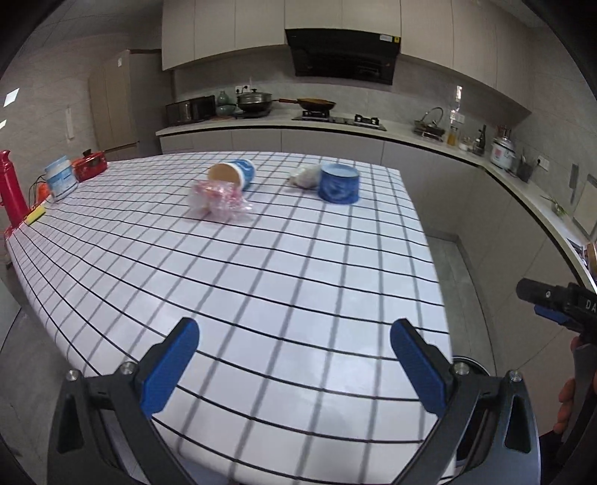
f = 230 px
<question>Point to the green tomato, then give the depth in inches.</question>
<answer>I'd need a view that shows the green tomato, and this one doesn't.</answer>
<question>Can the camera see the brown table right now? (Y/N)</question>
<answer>N</answer>
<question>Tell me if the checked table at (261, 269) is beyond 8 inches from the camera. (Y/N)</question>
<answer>Y</answer>
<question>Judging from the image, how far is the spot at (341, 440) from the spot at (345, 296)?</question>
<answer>About 5.7 inches, straight-line.</answer>
